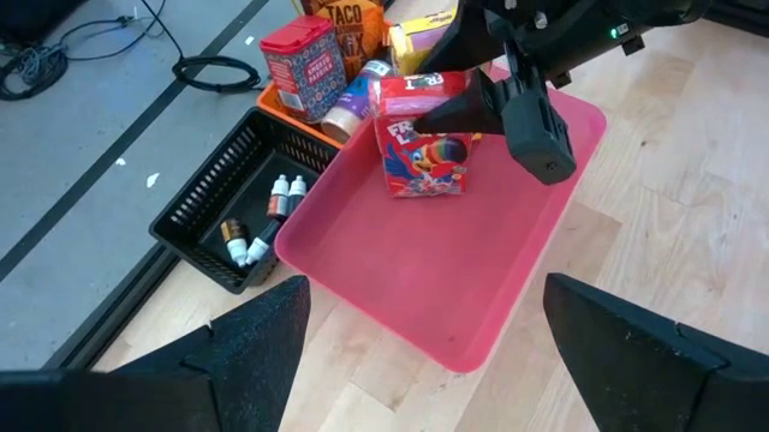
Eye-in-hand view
How far across, left or right, is the black basket seen at 266,149 from the jaws? [millimetres] Count right as positive. -140
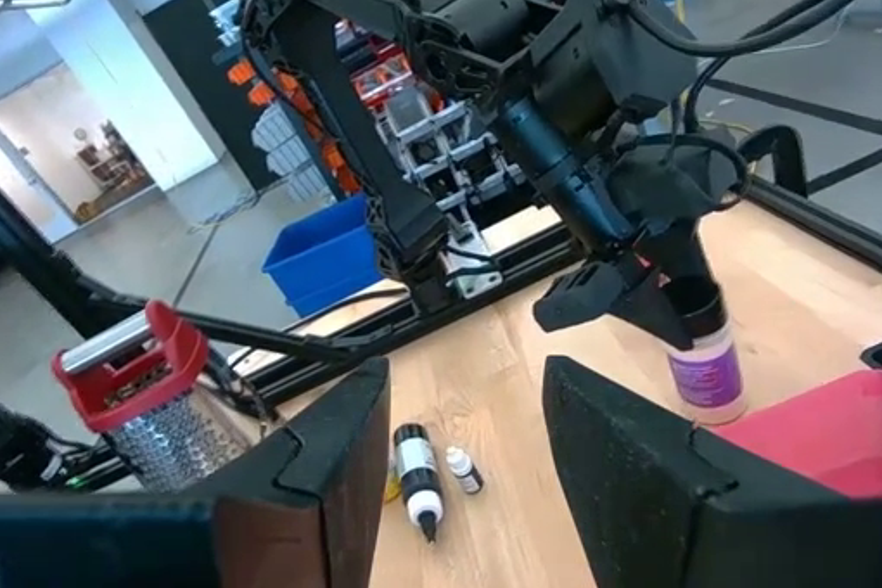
How far across, left or right, is the small red container seen at 863,434 from the jaws? [millimetres] Count right as positive. 274
